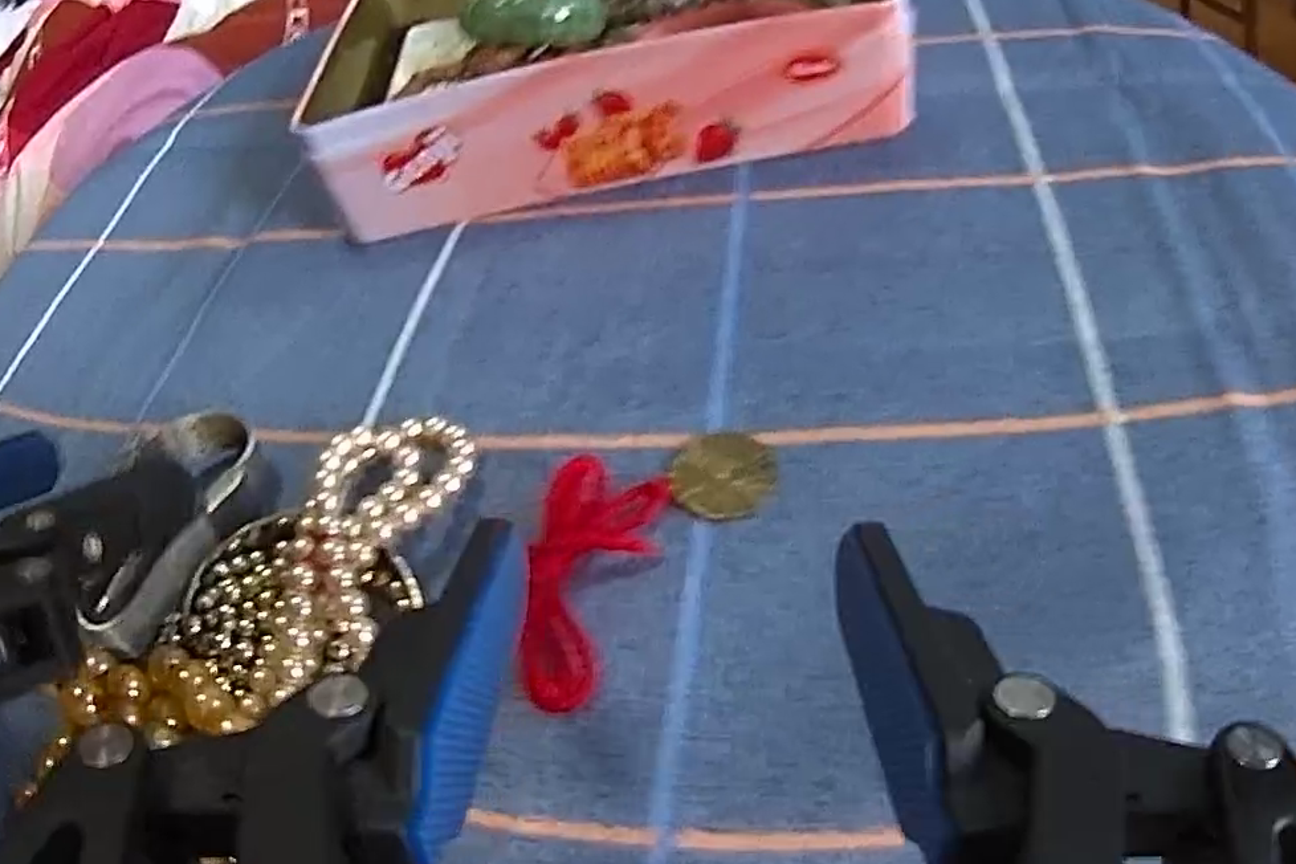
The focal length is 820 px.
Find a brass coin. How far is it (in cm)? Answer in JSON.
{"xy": [718, 471], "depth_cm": 17.7}
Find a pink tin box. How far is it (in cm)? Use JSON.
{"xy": [578, 123], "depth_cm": 23.7}
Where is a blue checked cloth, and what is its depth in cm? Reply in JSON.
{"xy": [1160, 380], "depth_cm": 16.7}
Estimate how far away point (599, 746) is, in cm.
13.6
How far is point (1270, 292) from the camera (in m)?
0.173
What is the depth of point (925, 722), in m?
0.067
